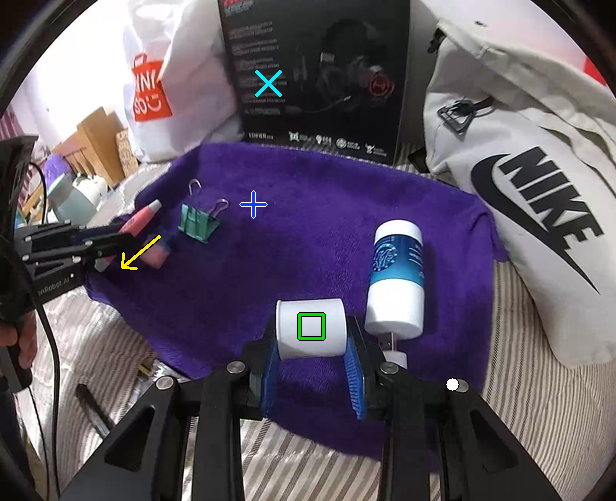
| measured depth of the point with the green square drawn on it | 10.3cm |
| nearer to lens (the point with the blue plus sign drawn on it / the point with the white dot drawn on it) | the point with the white dot drawn on it |
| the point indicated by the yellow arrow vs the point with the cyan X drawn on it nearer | the point indicated by the yellow arrow |
